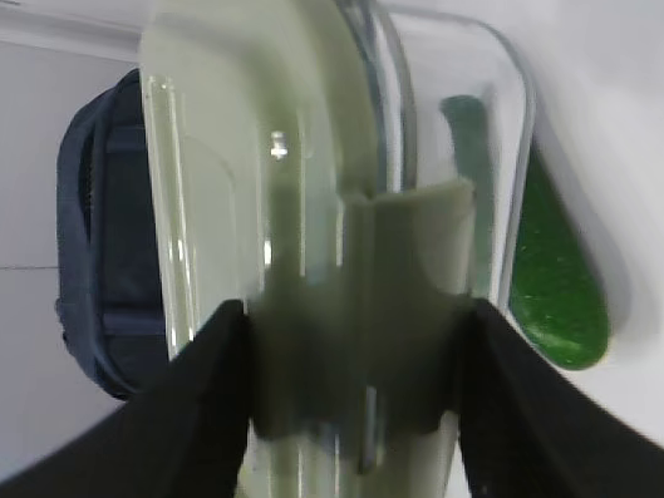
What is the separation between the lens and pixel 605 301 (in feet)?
0.978

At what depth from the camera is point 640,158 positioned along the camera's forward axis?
28.0cm

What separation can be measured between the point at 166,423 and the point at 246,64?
0.054m

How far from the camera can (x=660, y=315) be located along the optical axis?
0.274 metres

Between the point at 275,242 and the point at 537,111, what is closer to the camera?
the point at 275,242

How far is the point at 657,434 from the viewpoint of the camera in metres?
0.278

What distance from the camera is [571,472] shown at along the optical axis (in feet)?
0.219

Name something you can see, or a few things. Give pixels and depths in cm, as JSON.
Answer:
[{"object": "lunch box", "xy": [320, 247], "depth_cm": 9.1}]

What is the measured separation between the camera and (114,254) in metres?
0.379

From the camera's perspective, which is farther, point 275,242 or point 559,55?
point 559,55

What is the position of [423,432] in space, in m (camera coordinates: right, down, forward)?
(0.015, 0.031, 0.105)

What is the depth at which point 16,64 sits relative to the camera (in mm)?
1067

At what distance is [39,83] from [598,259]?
1050 millimetres

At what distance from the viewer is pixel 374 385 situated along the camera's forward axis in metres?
0.096

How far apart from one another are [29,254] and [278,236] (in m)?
1.117

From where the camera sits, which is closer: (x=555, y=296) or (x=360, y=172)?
(x=360, y=172)

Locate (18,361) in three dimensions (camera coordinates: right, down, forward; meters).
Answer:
(-0.537, 0.192, 1.104)

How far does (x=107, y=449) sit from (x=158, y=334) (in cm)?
32.0
